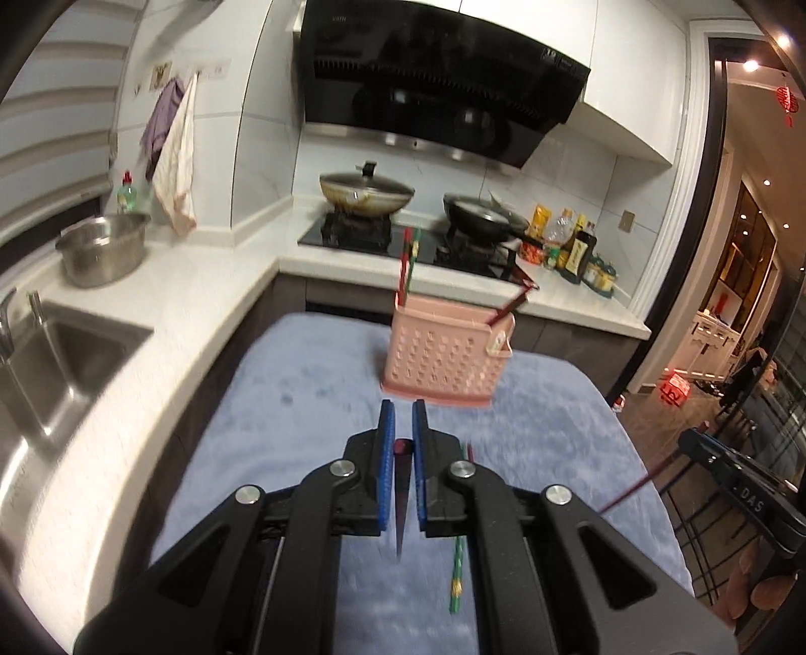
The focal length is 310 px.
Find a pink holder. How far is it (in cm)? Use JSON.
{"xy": [446, 355], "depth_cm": 45.2}
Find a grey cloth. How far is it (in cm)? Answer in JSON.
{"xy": [303, 390], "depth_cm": 45.5}
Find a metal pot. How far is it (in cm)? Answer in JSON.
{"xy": [485, 221], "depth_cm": 94.4}
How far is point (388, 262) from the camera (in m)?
0.854
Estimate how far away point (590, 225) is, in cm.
106.6
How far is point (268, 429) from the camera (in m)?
0.375
